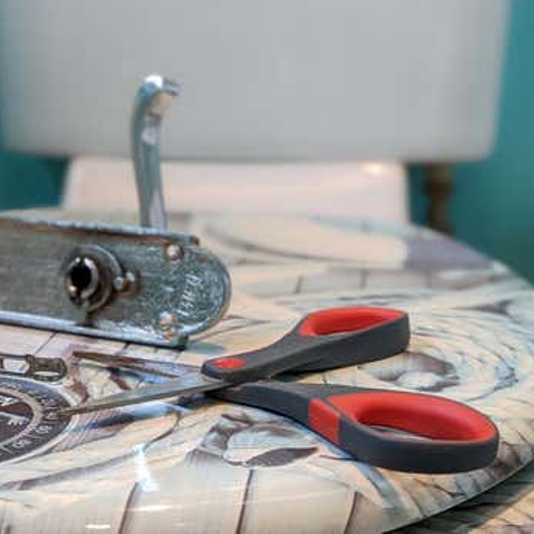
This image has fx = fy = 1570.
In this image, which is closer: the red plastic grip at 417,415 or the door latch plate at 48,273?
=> red plastic grip
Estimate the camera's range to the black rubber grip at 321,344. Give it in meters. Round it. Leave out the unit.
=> 0.60
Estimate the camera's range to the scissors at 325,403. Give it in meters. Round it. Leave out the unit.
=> 0.54
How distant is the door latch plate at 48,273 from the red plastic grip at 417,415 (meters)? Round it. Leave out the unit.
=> 0.21
